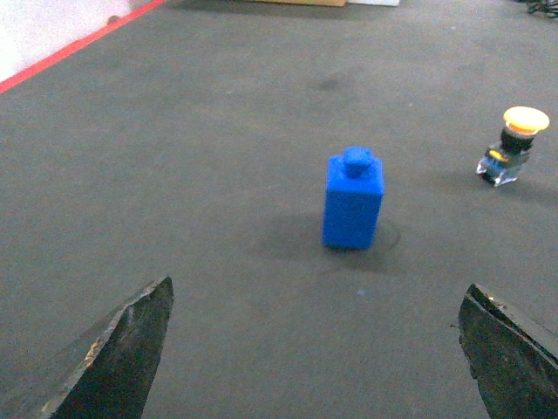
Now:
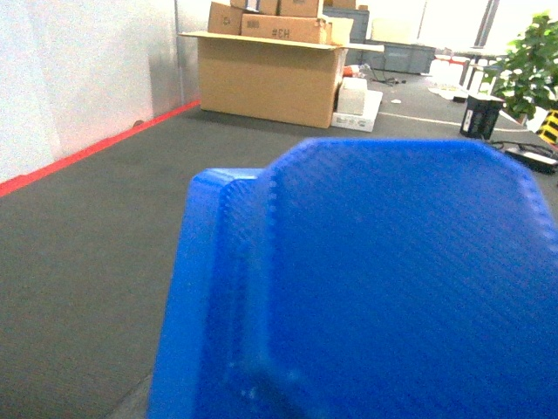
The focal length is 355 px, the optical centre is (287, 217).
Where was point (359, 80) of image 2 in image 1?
out of view
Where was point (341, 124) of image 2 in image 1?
[360, 0]
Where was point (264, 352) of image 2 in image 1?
moved
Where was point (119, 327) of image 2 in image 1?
[108, 268]
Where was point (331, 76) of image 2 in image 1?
out of view
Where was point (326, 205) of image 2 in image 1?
moved
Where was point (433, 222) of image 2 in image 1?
moved
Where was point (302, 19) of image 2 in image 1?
out of view
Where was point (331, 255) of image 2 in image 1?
moved
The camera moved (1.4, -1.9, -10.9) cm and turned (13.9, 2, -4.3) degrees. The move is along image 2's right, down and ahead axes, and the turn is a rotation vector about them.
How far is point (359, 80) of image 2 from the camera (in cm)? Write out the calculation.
In image 1: out of view, so can't triangulate
Estimated depth: about 137.4 cm
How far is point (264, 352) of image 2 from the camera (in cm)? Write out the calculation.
In image 1: it moved, so can't triangulate
Estimated depth: about 4.8 cm
